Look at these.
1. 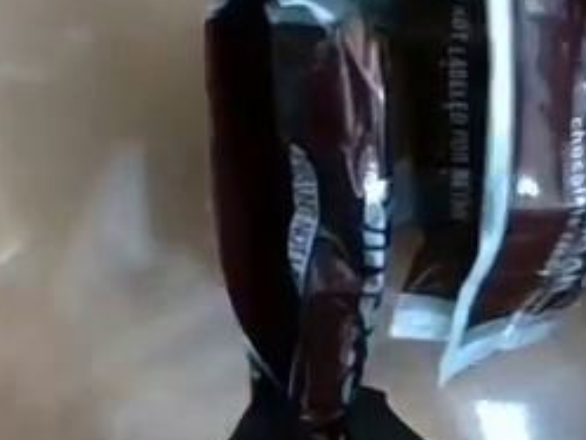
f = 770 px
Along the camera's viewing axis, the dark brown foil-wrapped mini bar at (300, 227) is 8.4 centimeters out.
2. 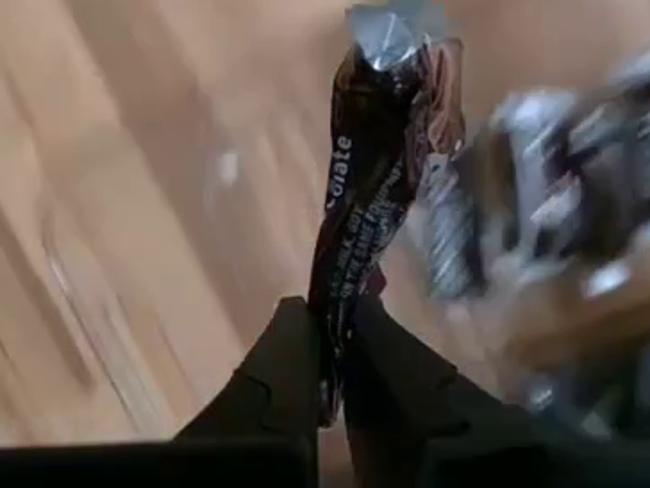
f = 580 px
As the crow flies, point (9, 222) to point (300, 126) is 17.2 centimeters.
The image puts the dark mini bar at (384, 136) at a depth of 9.3 centimeters.
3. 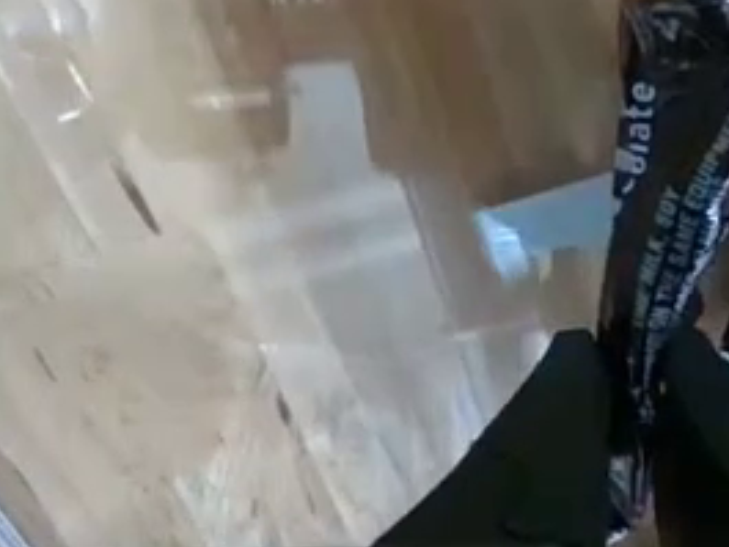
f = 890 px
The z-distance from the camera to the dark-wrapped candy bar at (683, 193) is 8.8 centimeters.
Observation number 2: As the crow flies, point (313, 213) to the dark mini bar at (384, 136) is 18.8 centimeters.
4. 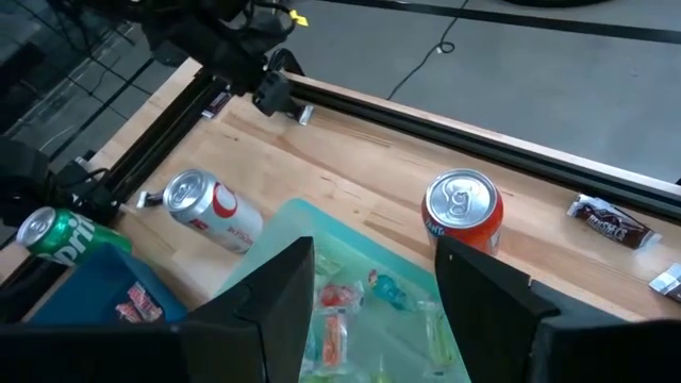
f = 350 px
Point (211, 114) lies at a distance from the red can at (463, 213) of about 52.6 centimeters.
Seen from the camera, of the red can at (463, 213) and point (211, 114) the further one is point (211, 114).
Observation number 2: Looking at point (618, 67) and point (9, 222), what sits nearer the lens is point (618, 67).
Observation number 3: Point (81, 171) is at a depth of 12.8 centimeters.
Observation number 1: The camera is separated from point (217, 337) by 12.3 centimeters.
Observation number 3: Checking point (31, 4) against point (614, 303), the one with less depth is point (614, 303).
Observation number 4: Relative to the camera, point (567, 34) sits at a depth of 152.9 centimeters.
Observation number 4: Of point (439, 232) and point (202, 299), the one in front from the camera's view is point (439, 232).
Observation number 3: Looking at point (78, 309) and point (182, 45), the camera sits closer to point (182, 45).
